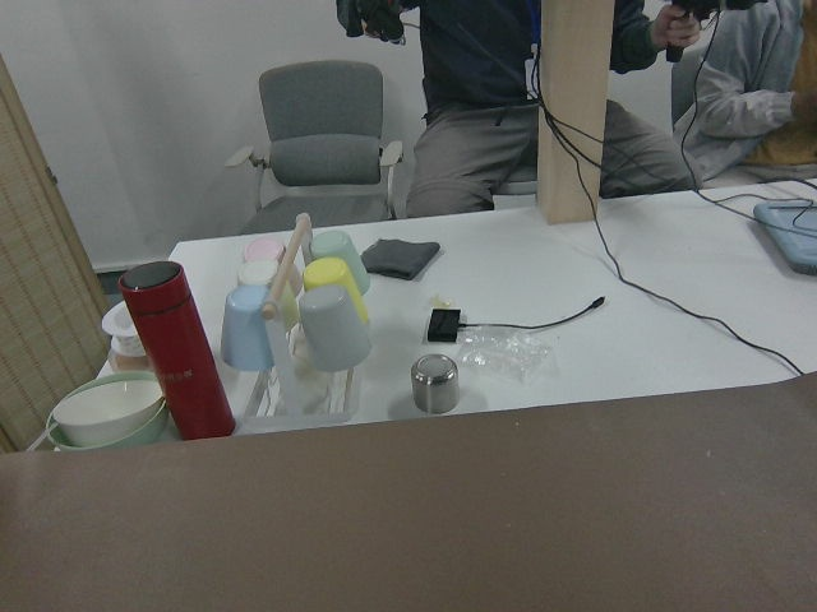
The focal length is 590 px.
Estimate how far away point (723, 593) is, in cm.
41.1
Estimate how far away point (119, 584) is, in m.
0.453
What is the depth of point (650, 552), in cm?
44.4
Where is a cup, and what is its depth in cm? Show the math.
Location: (336, 332)
Endpoints: (322, 285), (345, 369)
Span in the image = √((345 - 322)² + (369 - 285)²) = 87 px
Real span ≈ 9.4 cm
Distance from the camera = focal length · real span / span in the image = 590 · 9.4 / 87 = 63.7 cm
